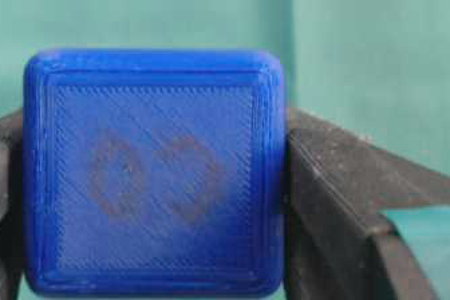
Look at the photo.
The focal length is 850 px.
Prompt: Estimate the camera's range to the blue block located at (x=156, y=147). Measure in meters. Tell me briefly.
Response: The distance from the camera to the blue block located at (x=156, y=147) is 0.138 m.

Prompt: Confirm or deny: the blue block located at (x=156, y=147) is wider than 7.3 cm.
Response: No.

